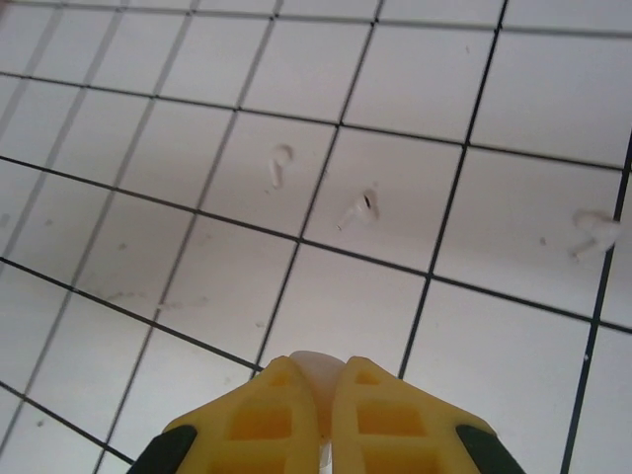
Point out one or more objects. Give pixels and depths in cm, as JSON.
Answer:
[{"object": "small white earbud", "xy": [318, 363], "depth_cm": 8.9}]

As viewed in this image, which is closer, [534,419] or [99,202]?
[534,419]

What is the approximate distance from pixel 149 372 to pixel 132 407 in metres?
0.029

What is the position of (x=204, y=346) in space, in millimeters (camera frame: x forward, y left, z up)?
(303, 86, -82)

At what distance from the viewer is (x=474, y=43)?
30.1cm

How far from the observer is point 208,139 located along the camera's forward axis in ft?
1.156

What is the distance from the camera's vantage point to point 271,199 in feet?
1.044

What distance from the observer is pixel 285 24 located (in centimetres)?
36.1

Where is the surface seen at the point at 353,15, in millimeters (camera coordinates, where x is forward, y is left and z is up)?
(341, -33, 199)

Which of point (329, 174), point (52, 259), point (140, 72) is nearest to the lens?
point (329, 174)

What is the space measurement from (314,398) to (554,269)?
230 mm

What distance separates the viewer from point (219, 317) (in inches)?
11.98

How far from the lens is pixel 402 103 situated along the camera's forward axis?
30.6cm

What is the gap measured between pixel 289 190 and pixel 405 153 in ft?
0.309

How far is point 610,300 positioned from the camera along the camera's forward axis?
232mm

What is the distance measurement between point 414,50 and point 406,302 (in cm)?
20.3

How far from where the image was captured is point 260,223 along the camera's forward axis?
0.315 meters

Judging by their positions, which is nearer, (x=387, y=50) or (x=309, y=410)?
(x=309, y=410)
